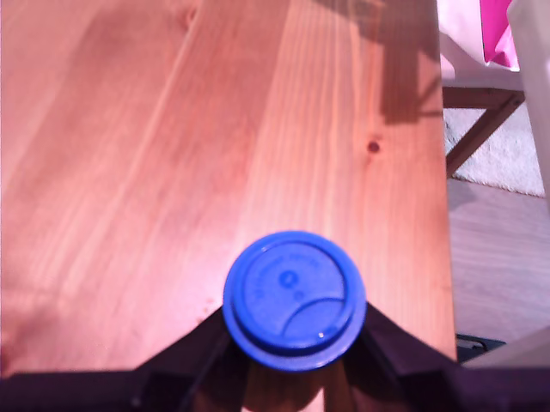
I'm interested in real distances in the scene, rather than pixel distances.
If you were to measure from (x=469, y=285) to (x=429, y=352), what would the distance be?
0.95m

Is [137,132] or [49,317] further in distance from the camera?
[137,132]

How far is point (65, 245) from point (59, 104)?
2.59 inches

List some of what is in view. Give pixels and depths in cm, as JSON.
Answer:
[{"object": "dark-blue coffee capsule", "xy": [294, 296], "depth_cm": 9.7}, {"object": "wooden table", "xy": [172, 154], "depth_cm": 16.0}]

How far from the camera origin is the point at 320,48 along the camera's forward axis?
0.664ft

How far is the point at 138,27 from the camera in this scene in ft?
0.63

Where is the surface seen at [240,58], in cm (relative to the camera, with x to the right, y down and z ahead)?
(-1.8, -7.4, 19.1)

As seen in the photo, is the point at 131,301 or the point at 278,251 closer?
the point at 278,251

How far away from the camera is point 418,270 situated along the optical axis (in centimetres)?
15.0

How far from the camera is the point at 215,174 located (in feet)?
0.52

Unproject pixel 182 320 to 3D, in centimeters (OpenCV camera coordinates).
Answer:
(-3.2, 3.7, 13.0)

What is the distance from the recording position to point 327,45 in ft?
0.67

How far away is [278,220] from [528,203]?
3.718 feet

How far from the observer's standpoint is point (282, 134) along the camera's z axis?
0.567ft

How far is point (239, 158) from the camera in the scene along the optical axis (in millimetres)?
164

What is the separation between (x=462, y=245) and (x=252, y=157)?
3.087 feet

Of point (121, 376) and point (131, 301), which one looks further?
point (131, 301)

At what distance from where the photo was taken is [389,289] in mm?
145
